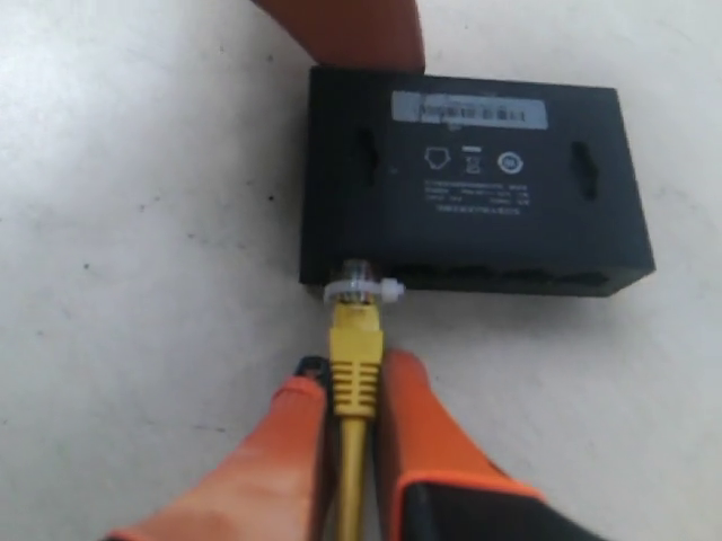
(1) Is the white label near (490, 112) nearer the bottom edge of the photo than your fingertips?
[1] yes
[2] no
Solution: 2
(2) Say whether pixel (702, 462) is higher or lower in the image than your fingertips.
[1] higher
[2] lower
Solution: 2
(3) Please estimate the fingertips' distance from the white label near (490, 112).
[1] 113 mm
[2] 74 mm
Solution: 2
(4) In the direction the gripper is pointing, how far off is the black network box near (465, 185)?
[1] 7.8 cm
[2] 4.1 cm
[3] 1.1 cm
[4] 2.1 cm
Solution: 4
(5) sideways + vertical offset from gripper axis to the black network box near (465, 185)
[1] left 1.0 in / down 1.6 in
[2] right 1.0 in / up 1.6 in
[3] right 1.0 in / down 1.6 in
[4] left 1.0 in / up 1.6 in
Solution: 2
